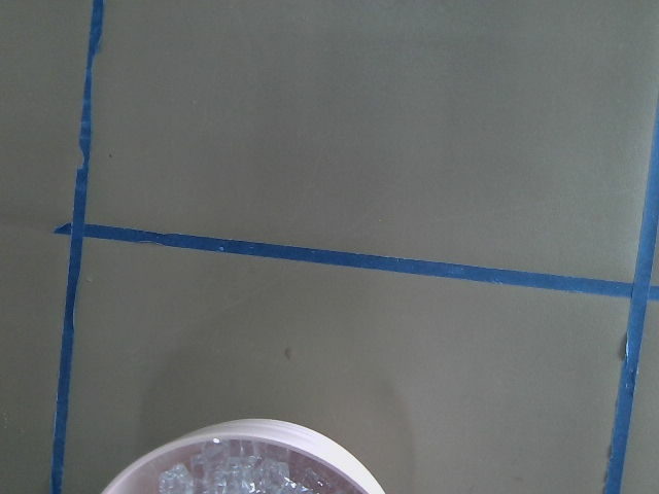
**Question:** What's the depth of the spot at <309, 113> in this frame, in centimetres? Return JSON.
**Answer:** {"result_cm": 33.9}

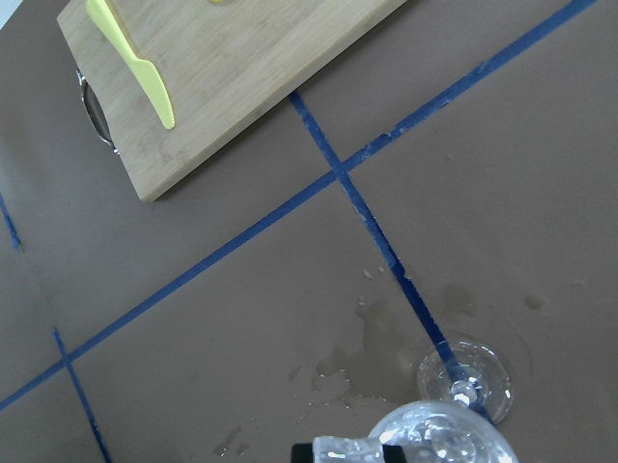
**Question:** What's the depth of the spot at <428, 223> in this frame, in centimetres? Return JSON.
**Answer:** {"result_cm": 34.9}

